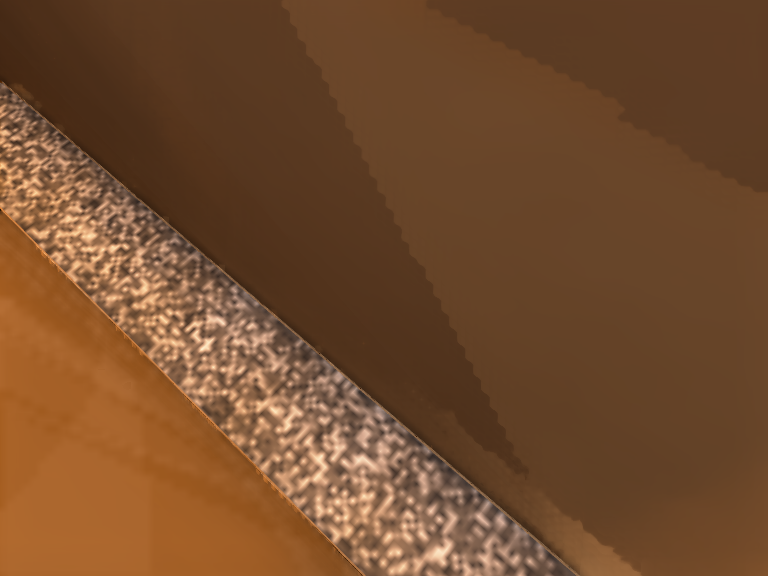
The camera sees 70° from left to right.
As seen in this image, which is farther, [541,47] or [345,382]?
[345,382]

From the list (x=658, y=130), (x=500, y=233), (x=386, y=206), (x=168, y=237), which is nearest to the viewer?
(x=658, y=130)

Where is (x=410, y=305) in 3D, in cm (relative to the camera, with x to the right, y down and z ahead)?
(1.3, 0.9, 27.5)

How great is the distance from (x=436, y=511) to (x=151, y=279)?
0.39 meters

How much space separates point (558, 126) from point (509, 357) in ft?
0.43

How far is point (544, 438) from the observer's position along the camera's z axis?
27.8 cm

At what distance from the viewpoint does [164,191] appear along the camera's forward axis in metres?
0.52

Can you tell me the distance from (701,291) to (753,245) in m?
0.02

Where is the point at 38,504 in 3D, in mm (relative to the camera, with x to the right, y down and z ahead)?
(-49, 30, 77)

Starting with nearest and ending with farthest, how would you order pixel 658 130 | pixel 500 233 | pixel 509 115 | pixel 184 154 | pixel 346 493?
pixel 658 130
pixel 509 115
pixel 500 233
pixel 184 154
pixel 346 493

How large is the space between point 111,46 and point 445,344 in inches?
9.99

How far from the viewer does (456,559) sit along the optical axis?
0.46 metres

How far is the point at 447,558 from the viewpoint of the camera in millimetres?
463

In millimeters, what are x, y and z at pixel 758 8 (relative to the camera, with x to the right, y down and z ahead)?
(56, -42, 82)

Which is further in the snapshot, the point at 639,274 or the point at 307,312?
the point at 307,312

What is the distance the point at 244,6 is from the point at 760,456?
215 mm

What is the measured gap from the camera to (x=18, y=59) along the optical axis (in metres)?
0.55

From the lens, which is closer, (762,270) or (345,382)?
(762,270)

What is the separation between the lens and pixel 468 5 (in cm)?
11.8

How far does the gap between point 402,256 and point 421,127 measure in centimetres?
8.4

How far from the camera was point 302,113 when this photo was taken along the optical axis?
0.21 meters

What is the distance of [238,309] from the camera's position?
0.58 m

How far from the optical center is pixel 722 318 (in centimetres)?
13.2
